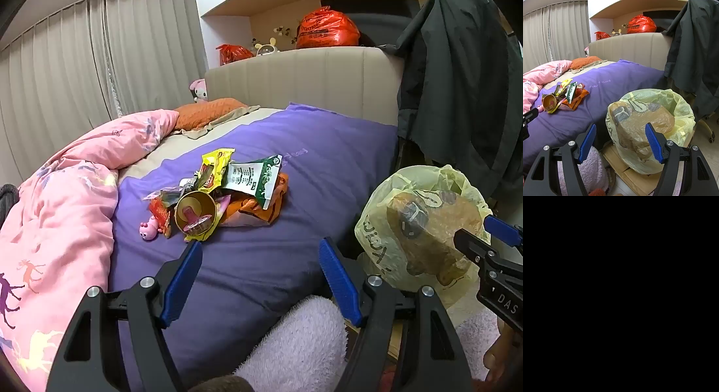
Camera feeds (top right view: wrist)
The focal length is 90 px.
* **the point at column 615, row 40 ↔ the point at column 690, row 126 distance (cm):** 113
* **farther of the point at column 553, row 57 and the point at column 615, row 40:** point at column 553, row 57
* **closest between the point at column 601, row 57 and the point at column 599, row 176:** point at column 599, row 176
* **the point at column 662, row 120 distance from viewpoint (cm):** 16
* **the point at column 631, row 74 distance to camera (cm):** 61
